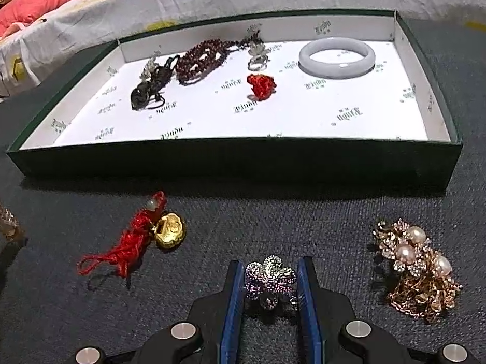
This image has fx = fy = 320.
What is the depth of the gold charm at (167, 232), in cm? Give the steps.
True size ≈ 1.8 cm
Endpoints: (157, 243), (181, 219)
Size in pixels = √((181 − 157)² + (243 − 219)²) = 34 px
Distance = focal length × true size / size in pixels = 320 × 1.8 / 34 = 16.9 cm
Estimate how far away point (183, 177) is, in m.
0.181
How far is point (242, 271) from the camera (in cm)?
11.2
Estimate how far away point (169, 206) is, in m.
0.176
